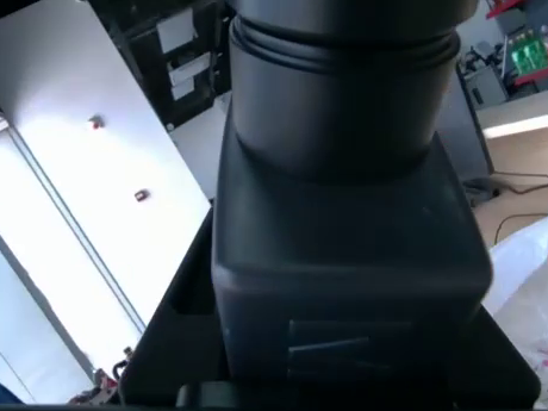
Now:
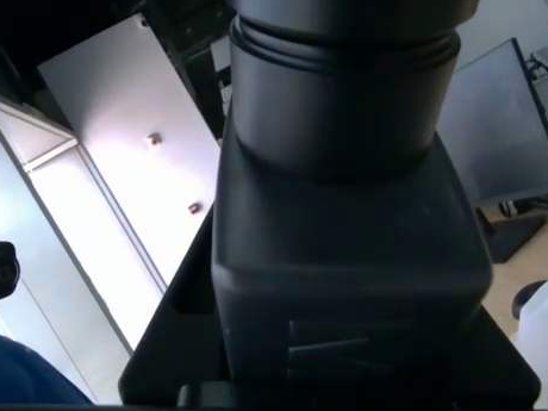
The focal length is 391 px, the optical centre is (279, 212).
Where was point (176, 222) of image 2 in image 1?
[124, 211]
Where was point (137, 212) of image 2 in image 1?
[78, 201]
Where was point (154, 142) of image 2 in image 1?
[95, 126]
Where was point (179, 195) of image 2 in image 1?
[124, 182]
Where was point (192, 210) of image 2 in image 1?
[138, 197]
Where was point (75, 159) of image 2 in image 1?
[6, 143]
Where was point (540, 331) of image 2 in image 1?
hidden
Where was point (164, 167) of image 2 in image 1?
[107, 153]
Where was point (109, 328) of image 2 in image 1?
[46, 323]
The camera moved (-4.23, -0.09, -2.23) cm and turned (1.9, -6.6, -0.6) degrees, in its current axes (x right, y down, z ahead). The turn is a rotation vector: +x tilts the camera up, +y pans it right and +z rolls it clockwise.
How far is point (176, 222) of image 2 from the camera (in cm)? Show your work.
In image 1: (124, 211)
Lens distortion: small
Corrected for the turn = (124, 211) rotated by (-1.9, 6.6, 0.6) degrees = (174, 222)
Disparity in x = 174 − 176 = -2 px, too small to triangulate
Estimated depth ≈ 346.4 cm
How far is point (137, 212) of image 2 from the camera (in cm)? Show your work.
In image 1: (78, 201)
Lens distortion: small
Corrected for the turn = (78, 201) rotated by (-1.9, 6.6, 0.6) degrees = (132, 212)
Disparity in x = 132 − 137 = -5 px, too small to triangulate
Estimated depth ≈ 344.1 cm
